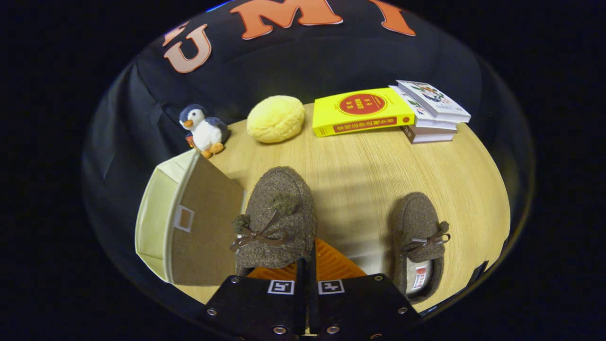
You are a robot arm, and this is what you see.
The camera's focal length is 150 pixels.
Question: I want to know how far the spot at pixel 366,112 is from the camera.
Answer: I'd estimate 33.9 centimetres.

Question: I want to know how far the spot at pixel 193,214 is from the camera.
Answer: I'd estimate 18.8 centimetres.

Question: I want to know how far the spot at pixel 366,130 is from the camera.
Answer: I'd estimate 37.7 centimetres.

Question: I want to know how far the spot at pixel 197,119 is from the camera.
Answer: I'd estimate 38.4 centimetres.

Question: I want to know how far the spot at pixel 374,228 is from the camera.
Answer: I'd estimate 24.4 centimetres.

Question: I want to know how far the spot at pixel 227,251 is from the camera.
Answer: I'd estimate 23.9 centimetres.

